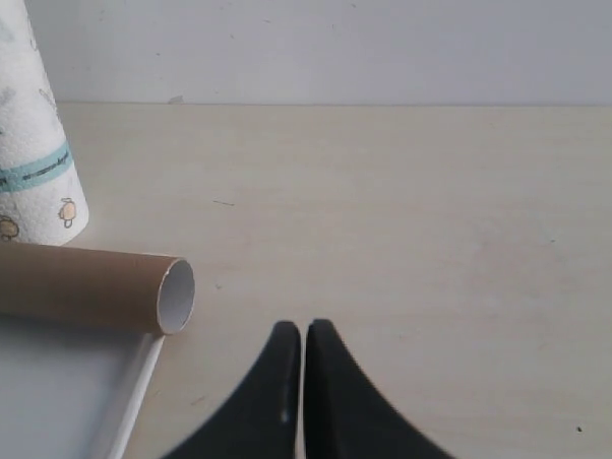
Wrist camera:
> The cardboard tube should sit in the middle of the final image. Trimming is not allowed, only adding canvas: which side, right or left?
left
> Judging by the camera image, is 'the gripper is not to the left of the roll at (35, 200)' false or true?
true
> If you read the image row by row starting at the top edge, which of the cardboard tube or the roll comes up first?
the roll
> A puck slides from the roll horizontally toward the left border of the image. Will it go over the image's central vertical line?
no
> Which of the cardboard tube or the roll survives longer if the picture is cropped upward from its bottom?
the roll
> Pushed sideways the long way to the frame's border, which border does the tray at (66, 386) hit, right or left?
right
